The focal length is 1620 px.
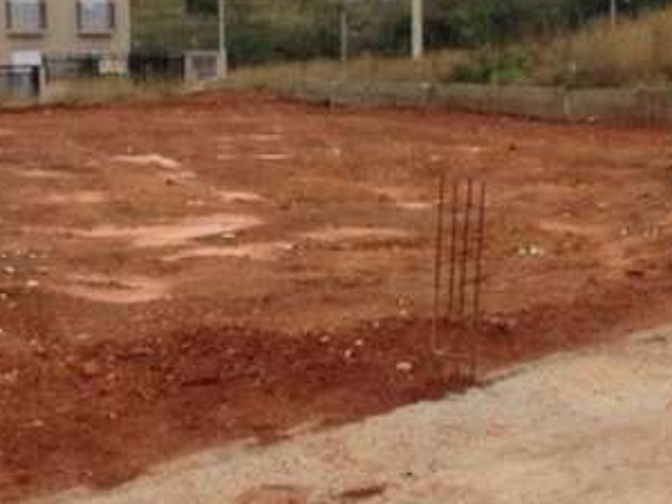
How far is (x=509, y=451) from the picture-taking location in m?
6.25

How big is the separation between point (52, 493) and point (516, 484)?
66.9 inches

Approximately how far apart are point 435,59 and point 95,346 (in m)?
17.5

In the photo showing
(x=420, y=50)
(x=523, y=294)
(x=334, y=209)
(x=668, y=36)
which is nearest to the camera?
(x=523, y=294)

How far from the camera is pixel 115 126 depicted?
19485 millimetres

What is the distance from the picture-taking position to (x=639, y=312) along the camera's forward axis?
842 centimetres

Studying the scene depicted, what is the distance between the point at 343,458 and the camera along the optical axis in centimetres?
624

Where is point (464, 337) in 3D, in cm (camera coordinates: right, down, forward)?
(62, 41, 777)

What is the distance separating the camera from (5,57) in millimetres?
51276

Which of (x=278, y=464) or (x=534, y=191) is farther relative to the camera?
(x=534, y=191)

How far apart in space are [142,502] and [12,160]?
10119 mm

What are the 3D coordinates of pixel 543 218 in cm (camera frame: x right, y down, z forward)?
(153, -25, 1202)

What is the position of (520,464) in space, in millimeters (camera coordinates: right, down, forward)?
(694, 800, 6081)

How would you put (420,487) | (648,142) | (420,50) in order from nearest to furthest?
(420,487) → (648,142) → (420,50)

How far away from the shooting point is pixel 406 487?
591 cm

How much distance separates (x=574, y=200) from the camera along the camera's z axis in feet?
42.2

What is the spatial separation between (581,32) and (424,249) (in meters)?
13.1

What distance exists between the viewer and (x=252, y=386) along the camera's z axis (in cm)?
702

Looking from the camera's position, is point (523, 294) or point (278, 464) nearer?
point (278, 464)

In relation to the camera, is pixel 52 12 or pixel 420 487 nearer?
pixel 420 487

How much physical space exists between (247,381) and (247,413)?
329 mm

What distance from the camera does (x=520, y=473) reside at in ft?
19.6

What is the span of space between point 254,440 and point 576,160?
373 inches
